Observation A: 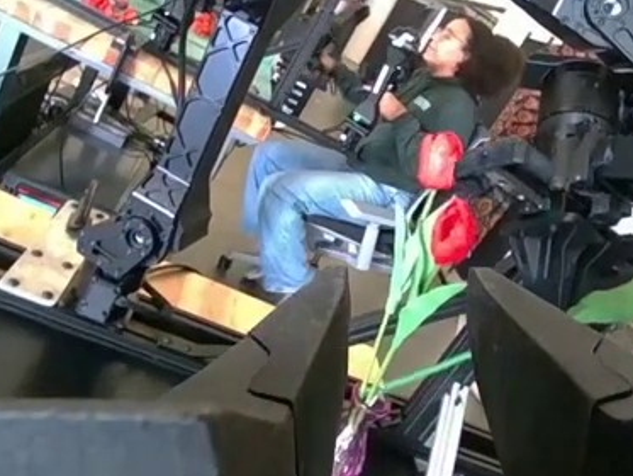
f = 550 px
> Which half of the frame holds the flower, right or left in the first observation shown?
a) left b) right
b) right
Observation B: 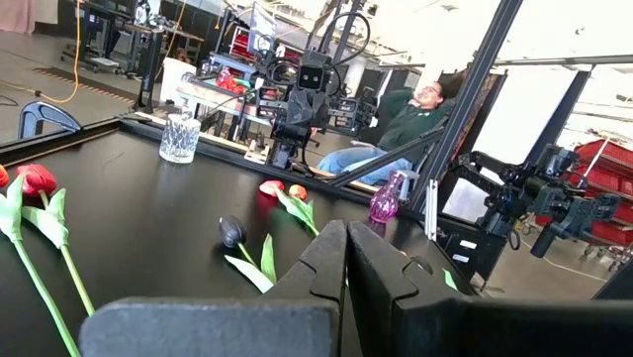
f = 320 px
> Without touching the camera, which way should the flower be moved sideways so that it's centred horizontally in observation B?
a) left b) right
b) right
